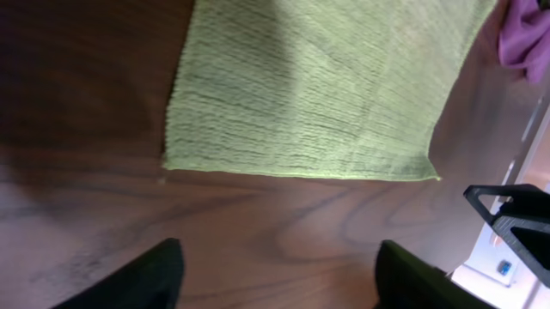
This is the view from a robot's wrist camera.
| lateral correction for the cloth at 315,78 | right |
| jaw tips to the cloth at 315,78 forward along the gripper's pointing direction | 11.4 cm |
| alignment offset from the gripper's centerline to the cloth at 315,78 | right 2.6 cm / up 3.7 cm |
